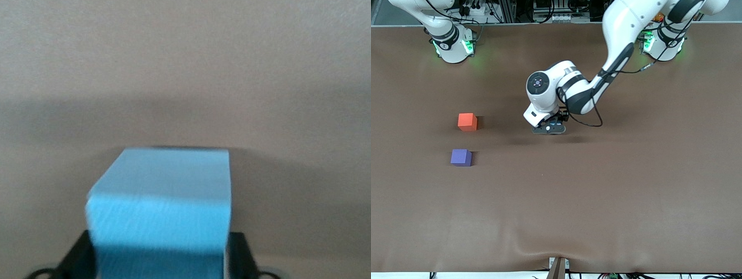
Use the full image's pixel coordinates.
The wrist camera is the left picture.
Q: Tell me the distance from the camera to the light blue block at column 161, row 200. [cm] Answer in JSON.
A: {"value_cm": 13.1}
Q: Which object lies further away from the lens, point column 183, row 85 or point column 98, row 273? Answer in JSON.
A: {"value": "point column 183, row 85"}
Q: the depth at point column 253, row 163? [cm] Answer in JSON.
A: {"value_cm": 19.0}
